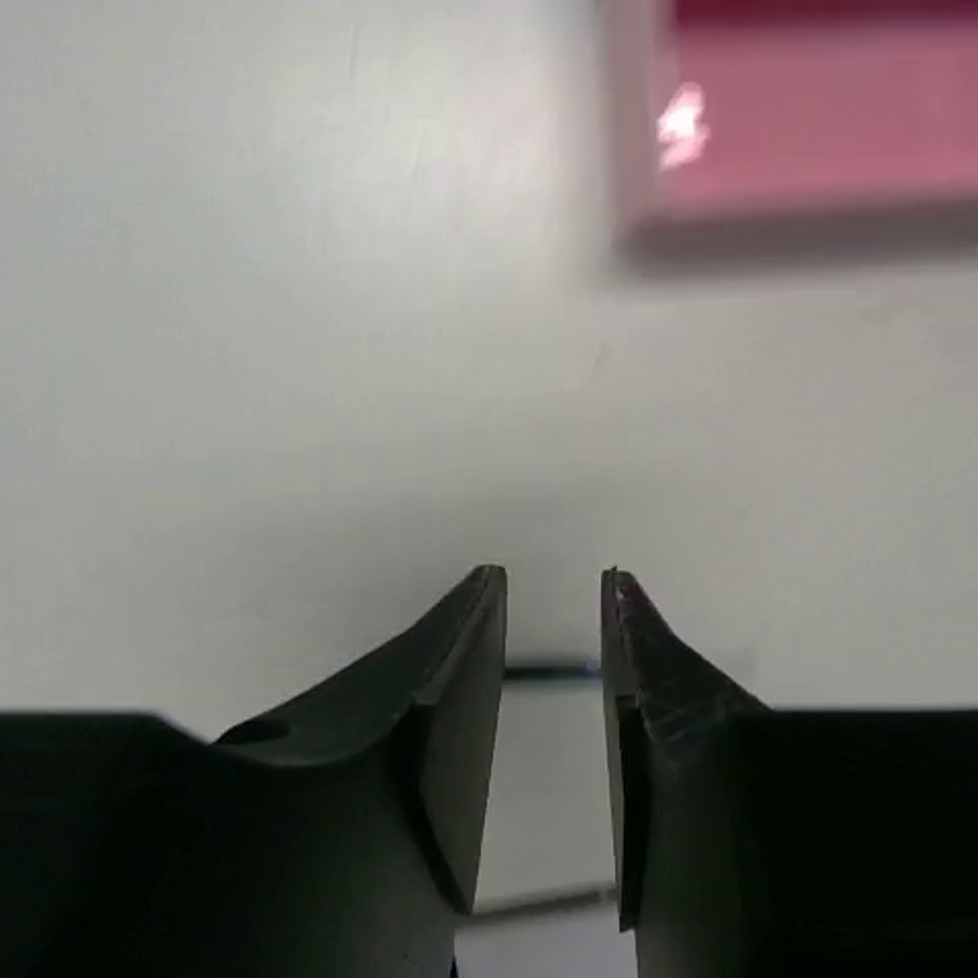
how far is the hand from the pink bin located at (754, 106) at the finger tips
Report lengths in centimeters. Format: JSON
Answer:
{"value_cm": 18}
